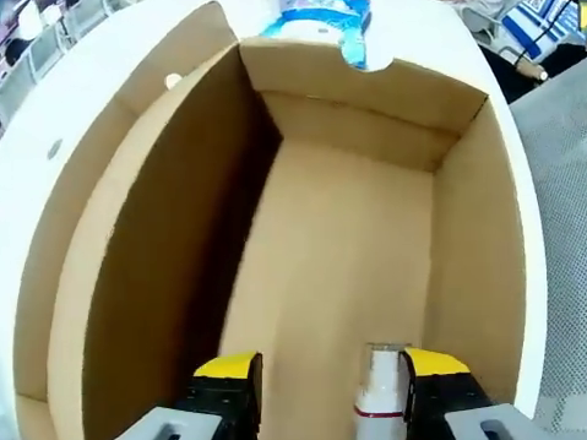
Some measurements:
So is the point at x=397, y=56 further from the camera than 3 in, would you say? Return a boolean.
true
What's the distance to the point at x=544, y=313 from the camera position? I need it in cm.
13.3 cm
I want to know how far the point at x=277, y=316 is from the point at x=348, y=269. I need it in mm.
54 mm
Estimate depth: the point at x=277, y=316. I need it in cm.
14.8 cm
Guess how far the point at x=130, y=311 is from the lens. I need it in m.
0.088 m
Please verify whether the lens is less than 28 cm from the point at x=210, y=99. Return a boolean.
true
